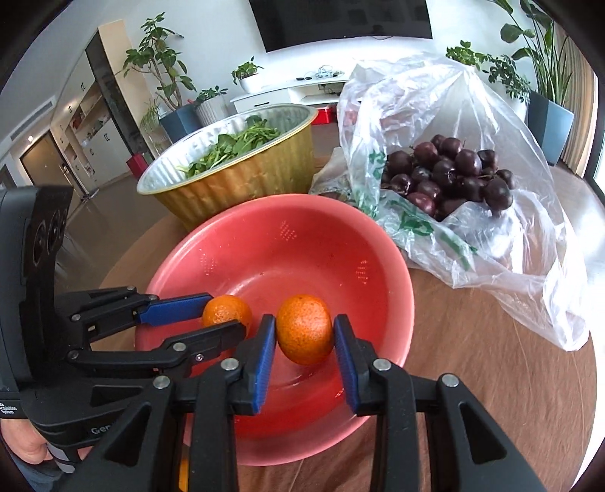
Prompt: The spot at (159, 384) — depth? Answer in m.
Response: 0.062 meters

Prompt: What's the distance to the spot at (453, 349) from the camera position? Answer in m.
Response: 0.138 meters

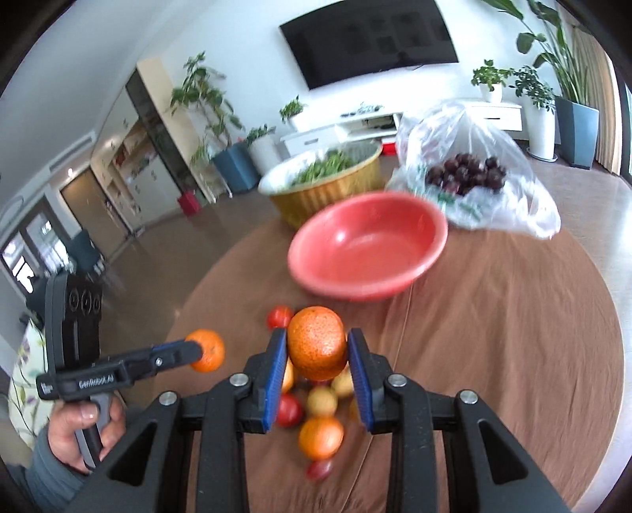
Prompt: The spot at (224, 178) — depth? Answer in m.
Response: 2.428 meters

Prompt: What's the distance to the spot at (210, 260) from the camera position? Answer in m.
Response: 1.689 meters

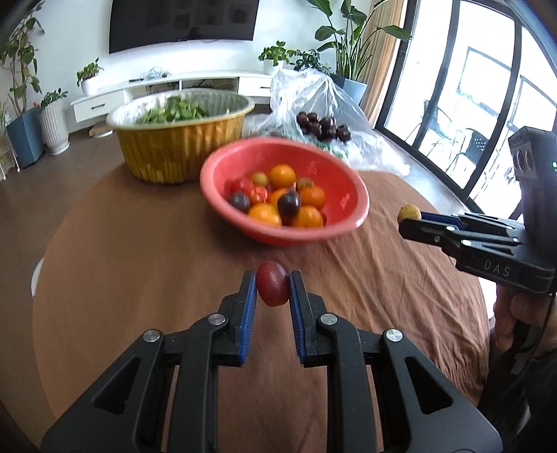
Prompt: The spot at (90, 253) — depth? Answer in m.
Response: 0.185 meters

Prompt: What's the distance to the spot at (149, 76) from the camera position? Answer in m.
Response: 1.318 meters

